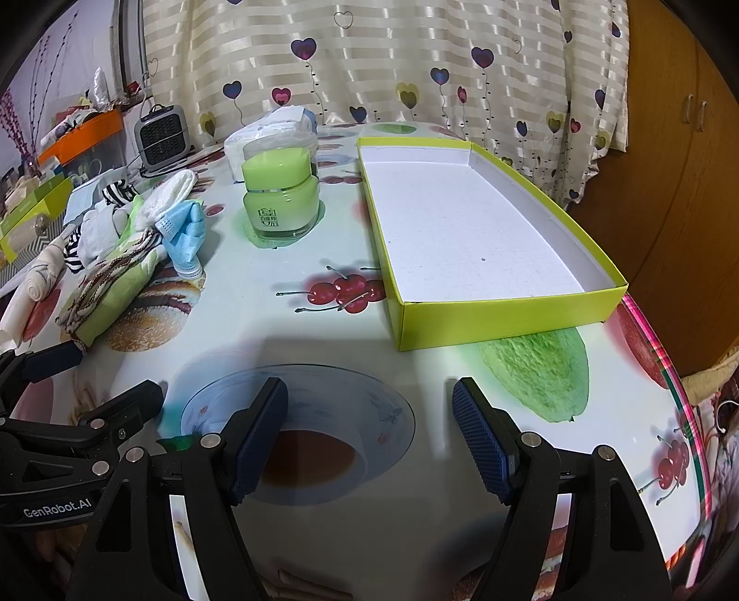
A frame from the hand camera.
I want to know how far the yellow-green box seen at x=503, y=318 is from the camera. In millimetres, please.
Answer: The yellow-green box seen at x=503, y=318 sits about 124 millimetres away.
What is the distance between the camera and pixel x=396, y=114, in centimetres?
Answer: The camera is 60.0 centimetres from pixel x=396, y=114.
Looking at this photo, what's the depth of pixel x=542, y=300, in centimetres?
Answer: I'd say 11.7 centimetres.
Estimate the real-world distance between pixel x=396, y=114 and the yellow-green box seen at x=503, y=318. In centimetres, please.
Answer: It's about 69.3 centimetres.
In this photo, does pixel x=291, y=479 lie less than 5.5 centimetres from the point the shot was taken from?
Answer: No
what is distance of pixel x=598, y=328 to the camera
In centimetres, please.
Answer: The camera is 14.1 centimetres from pixel x=598, y=328.
